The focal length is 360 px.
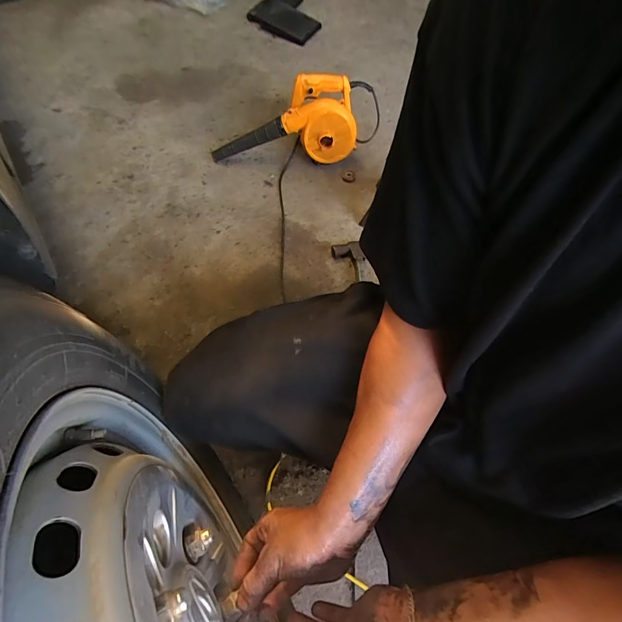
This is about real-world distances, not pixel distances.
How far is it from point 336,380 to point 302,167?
78.0 centimetres

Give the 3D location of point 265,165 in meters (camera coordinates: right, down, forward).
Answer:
(-0.132, -0.426, 1.049)

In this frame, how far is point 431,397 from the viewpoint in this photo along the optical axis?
0.355 m

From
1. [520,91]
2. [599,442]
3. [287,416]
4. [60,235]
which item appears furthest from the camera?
[60,235]

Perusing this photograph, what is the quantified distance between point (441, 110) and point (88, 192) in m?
1.065

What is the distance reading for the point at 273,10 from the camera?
142.8 cm

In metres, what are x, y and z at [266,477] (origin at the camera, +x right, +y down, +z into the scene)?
(-0.086, 0.322, 0.692)

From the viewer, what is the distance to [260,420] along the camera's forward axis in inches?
16.47

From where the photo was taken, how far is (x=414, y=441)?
14.01 inches

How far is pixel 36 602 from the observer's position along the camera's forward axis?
0.188m

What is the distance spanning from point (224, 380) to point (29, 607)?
259 mm

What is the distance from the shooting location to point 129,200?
97.5 centimetres

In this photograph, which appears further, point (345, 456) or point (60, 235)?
point (60, 235)

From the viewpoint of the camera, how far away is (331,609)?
1.194 feet

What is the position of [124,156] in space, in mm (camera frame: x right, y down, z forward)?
(-541, -449, 1044)

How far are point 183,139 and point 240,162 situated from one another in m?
0.195

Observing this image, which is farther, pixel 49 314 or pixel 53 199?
pixel 53 199

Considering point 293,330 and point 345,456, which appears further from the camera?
point 293,330

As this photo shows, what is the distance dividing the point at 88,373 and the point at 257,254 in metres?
0.613

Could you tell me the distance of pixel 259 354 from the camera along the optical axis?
1.438ft

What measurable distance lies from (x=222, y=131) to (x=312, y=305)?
896mm

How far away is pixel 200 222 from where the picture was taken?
948mm

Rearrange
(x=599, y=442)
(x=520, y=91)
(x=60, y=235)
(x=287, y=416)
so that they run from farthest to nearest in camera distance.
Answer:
1. (x=60, y=235)
2. (x=287, y=416)
3. (x=599, y=442)
4. (x=520, y=91)
